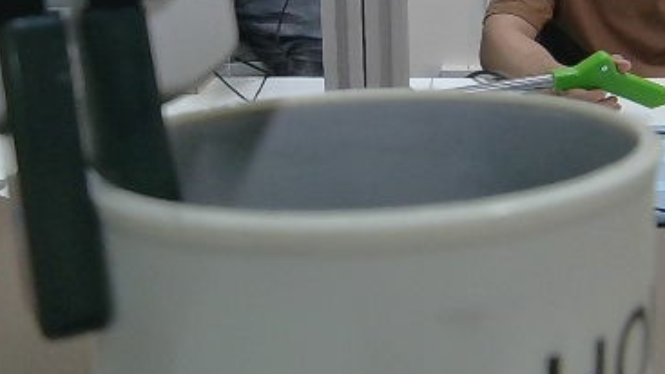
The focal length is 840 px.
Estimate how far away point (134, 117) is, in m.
0.122
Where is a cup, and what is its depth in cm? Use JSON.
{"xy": [385, 313], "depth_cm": 9.5}
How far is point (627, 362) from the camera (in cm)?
10.8
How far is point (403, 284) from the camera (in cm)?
9.5
